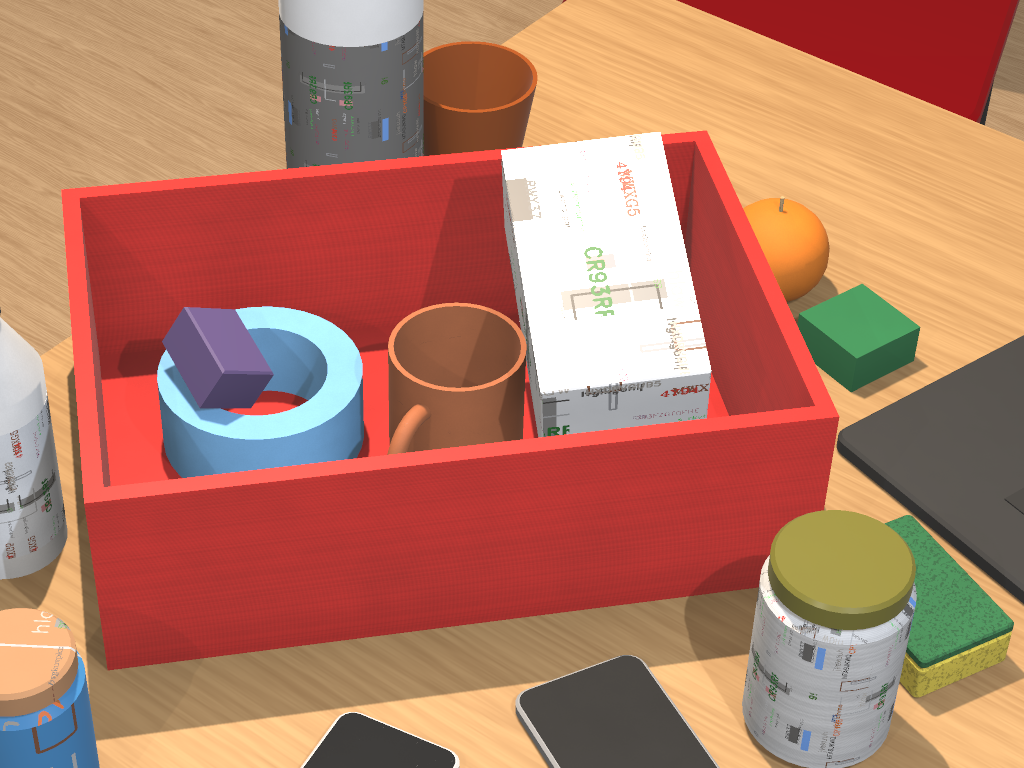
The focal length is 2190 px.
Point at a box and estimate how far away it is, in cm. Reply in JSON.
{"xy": [603, 286], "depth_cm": 114.9}
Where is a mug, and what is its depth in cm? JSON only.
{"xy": [455, 361], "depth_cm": 123.8}
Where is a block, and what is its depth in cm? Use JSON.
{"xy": [217, 358], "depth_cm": 119.4}
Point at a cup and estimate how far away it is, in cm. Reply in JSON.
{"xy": [476, 88], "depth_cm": 146.7}
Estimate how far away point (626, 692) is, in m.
1.120
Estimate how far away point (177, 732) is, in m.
1.103
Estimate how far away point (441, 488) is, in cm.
109.5
